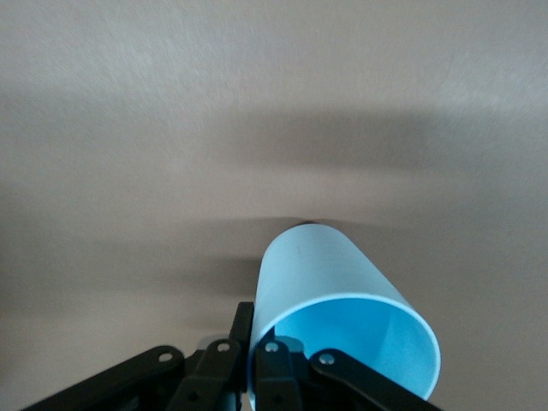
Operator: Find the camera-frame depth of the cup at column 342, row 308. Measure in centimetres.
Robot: 20 cm.
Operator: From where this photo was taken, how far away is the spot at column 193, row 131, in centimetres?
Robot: 18 cm.
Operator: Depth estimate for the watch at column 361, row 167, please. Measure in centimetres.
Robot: Not in frame.
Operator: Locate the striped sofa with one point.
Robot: Not in view.
